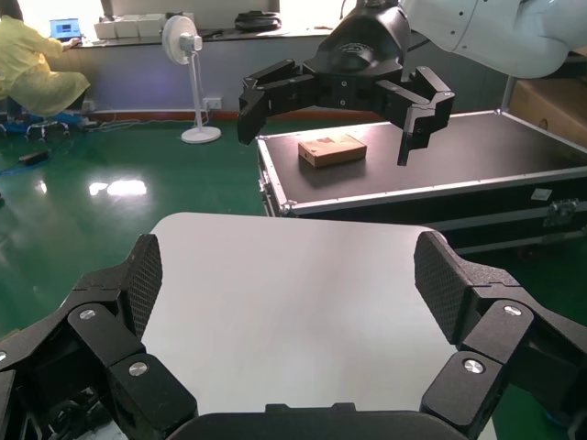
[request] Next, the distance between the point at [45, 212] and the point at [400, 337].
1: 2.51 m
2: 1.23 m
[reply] 1
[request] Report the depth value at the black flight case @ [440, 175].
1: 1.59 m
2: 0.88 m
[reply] 1
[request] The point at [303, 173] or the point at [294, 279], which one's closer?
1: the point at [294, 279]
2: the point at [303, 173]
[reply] 1
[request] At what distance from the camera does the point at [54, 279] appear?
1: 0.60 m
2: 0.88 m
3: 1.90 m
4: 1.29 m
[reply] 3
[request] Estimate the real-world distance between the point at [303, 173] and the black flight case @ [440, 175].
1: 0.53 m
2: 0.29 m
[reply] 1
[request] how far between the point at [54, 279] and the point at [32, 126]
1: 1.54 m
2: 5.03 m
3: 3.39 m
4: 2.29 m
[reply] 4
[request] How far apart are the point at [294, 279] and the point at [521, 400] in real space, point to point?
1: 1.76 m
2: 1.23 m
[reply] 2
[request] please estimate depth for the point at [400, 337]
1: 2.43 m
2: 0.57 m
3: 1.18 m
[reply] 2
